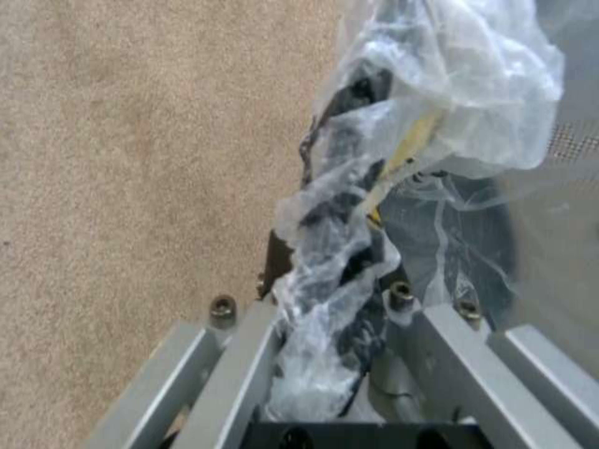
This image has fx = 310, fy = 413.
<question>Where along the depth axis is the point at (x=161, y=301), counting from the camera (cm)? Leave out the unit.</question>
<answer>31.5</answer>
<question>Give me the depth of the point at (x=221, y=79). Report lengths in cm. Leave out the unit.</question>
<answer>34.0</answer>
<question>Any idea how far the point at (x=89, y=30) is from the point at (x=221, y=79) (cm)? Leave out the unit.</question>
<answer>15.6</answer>
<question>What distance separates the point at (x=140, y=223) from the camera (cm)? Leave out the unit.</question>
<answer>32.1</answer>
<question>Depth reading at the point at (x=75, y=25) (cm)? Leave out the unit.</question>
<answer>33.7</answer>
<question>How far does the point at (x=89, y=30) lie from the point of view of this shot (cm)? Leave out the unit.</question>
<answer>33.7</answer>
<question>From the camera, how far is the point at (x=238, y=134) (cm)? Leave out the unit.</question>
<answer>33.6</answer>
